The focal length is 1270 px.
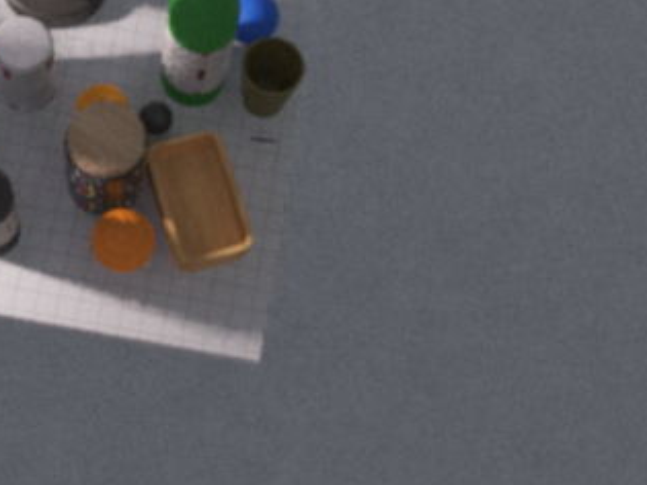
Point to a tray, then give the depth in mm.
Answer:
[198,202], 1437 mm

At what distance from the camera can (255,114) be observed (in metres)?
1.471

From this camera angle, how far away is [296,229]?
2.174m

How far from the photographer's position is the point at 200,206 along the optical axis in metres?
1.436

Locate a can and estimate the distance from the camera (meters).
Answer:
(25, 64), 1.322 meters

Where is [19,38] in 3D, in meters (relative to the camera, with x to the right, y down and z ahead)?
(-0.325, -0.218, 1.329)

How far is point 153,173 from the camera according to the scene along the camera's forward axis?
1.395 m

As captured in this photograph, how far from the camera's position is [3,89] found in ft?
4.564

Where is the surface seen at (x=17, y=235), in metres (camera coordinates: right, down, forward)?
(-0.337, -0.008, 1.373)

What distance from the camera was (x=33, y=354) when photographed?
2.039 metres

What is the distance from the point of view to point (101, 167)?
1.277 meters

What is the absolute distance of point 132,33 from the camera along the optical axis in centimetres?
148.4
